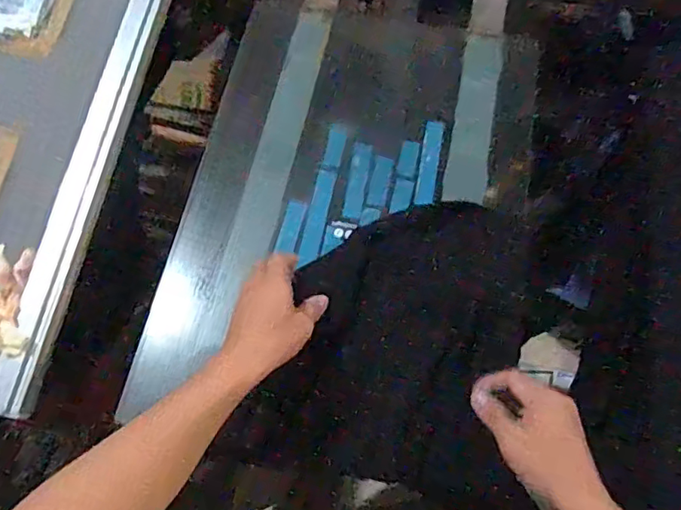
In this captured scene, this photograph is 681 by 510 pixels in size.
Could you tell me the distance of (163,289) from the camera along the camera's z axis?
2.069 ft

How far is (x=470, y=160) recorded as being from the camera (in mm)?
722

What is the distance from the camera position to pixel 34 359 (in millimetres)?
570

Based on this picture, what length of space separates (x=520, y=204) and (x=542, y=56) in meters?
0.262

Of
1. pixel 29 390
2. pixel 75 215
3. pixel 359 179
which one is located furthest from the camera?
pixel 359 179

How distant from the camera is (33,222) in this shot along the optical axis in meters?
0.645

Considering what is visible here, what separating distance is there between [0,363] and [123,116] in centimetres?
31.4

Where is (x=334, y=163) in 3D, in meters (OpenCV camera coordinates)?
(-0.008, -0.116, 0.720)

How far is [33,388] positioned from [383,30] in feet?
2.170

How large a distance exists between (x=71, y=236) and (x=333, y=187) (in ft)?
1.017

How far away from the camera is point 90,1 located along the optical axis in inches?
30.07

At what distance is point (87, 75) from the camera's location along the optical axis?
70.3cm

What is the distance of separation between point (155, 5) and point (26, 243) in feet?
1.159

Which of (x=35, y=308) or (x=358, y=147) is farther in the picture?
(x=358, y=147)

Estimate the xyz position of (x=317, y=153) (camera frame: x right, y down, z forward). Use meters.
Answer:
(-0.030, -0.129, 0.727)

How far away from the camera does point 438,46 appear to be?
0.819 metres

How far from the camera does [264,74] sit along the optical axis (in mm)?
770

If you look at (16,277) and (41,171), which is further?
(41,171)

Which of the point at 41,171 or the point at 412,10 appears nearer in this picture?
the point at 41,171

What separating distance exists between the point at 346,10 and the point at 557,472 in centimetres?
69.2

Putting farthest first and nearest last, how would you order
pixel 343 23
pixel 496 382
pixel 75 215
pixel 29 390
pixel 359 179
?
pixel 343 23, pixel 359 179, pixel 75 215, pixel 29 390, pixel 496 382

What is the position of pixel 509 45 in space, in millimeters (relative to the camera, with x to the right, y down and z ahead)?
(239, -294, 804)

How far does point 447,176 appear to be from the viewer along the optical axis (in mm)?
711
